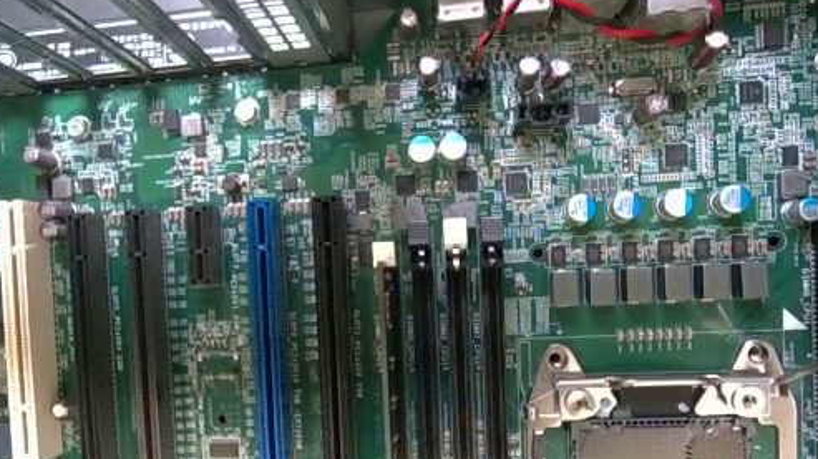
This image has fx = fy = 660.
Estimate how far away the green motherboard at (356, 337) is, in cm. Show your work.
Real size ≈ 23.7 cm
Edge pixels: (57, 336), (812, 339)
Size in the image = √((812 − 57)² + (339 − 336)²) = 755 px
Distance from the camera = focal length × real size / size in the image = 660 × 23.7 / 755 = 20.7 cm
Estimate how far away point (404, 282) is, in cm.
20.5
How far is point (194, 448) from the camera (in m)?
0.22
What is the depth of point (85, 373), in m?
0.21
